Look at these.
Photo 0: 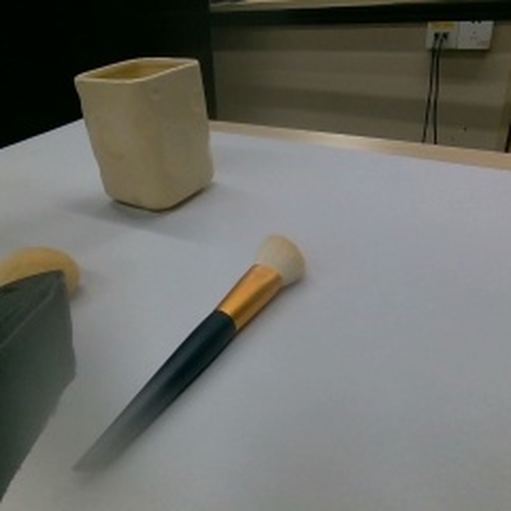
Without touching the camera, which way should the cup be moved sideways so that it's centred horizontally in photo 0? right
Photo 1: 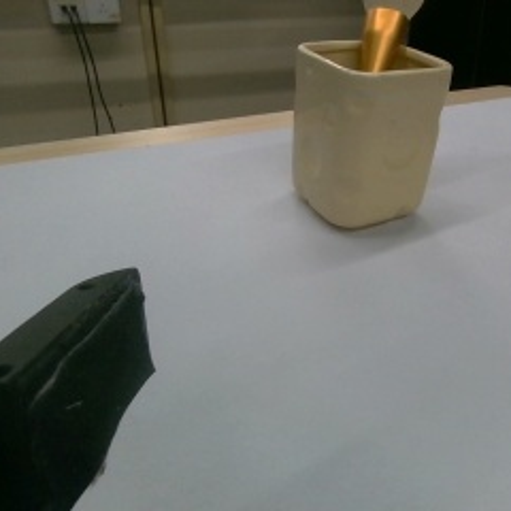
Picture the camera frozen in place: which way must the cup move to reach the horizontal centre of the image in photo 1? left
